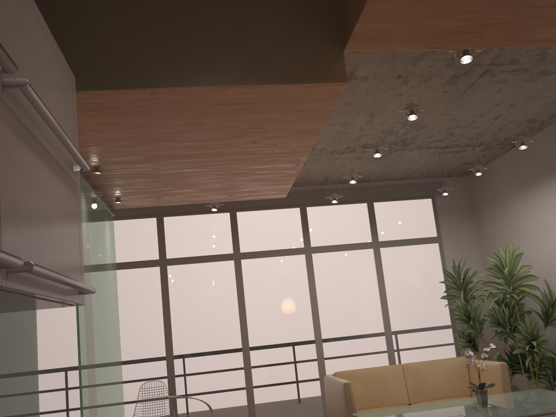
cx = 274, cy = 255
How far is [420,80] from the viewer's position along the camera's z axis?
13.7 ft

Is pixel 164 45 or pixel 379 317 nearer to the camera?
pixel 164 45

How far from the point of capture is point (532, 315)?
6181mm

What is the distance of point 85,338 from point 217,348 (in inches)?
140

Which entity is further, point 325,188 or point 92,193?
point 325,188

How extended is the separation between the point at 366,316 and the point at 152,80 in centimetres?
516

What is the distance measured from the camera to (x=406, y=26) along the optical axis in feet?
7.74

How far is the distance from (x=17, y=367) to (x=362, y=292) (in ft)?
18.1

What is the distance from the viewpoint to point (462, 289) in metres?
6.54

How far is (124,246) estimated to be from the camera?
6553 mm

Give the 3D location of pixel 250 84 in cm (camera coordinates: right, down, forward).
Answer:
(-12, -86, 242)

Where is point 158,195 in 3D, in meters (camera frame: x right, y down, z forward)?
(-0.99, -0.51, 4.09)

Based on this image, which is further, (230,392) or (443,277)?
(443,277)

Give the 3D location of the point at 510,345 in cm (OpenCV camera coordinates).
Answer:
(307, 118, 624)

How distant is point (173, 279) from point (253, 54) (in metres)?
4.52

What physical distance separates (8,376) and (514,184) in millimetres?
6318

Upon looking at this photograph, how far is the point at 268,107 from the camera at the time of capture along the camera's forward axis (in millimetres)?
2685

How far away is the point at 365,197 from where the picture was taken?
7074mm

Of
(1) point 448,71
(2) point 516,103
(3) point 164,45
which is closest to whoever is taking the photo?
(3) point 164,45

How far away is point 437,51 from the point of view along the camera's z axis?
148 inches

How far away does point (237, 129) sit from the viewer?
2.93 metres

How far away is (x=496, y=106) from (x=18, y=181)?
5003 mm

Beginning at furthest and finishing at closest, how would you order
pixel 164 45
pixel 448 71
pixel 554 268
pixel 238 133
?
pixel 554 268, pixel 448 71, pixel 238 133, pixel 164 45
